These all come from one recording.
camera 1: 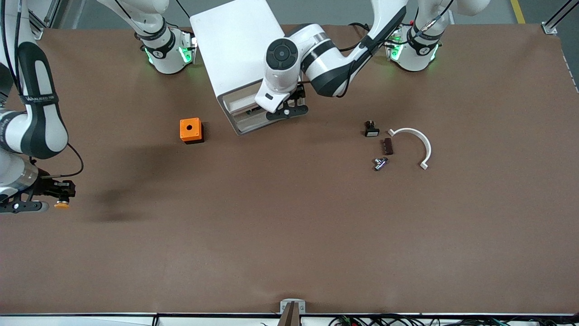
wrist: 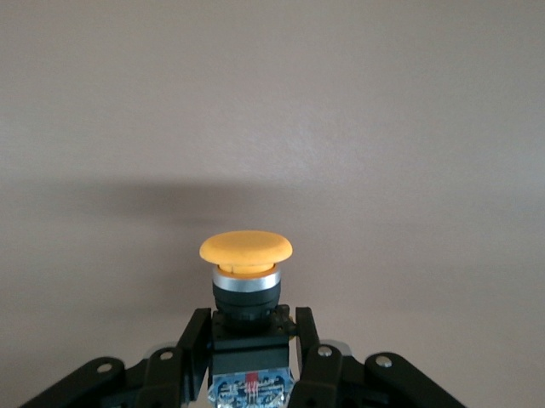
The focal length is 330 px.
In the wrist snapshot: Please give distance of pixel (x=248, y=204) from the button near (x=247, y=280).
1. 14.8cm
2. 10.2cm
1.
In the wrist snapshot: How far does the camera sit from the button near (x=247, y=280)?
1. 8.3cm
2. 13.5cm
2.
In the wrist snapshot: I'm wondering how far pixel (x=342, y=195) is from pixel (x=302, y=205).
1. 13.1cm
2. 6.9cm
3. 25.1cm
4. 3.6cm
4.
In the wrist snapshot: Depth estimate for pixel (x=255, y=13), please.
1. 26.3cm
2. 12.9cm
1.
